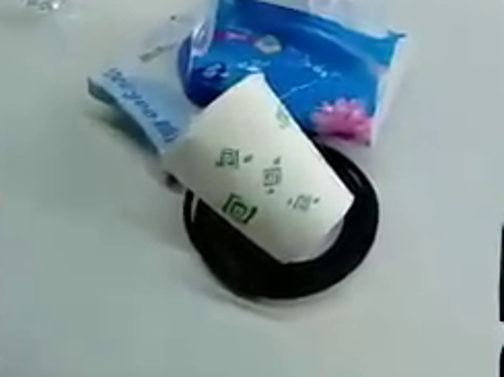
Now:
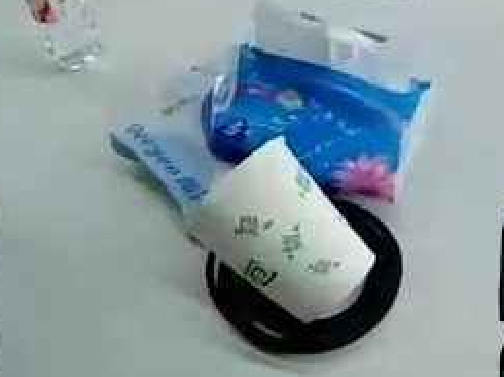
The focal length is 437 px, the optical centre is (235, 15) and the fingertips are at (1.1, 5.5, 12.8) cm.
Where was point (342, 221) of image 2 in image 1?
[321, 159]
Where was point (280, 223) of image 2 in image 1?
[260, 157]
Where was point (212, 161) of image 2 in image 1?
[189, 107]
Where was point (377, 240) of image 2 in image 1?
[354, 182]
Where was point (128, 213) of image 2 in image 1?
[103, 156]
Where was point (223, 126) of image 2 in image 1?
[201, 69]
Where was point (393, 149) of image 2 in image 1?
[370, 93]
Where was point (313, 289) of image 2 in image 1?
[293, 227]
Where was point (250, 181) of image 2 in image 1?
[230, 114]
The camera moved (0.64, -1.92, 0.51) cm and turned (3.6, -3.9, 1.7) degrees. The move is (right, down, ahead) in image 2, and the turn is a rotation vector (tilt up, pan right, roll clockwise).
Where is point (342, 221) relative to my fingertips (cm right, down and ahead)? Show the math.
Same point in image 1: (321, 159)
Lens distortion: too large to triangulate
Estimated depth: about 19.9 cm
Right of the camera: about 5.4 cm
Down from the camera: about 10.4 cm
Offset = (right, down, depth) - fingertips = (5.4, 10.4, 19.9) - (1.1, 5.5, 12.8) = (4.3, 4.9, 7.1) cm
Between the fingers? no
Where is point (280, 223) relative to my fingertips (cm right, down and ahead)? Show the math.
Same point in image 1: (260, 157)
Lens distortion: too large to triangulate
Estimated depth: about 18.8 cm
Right of the camera: about 2.1 cm
Down from the camera: about 9.8 cm
Offset = (right, down, depth) - fingertips = (2.1, 9.8, 18.8) - (1.1, 5.5, 12.8) = (1.0, 4.3, 6.0) cm
Between the fingers? no
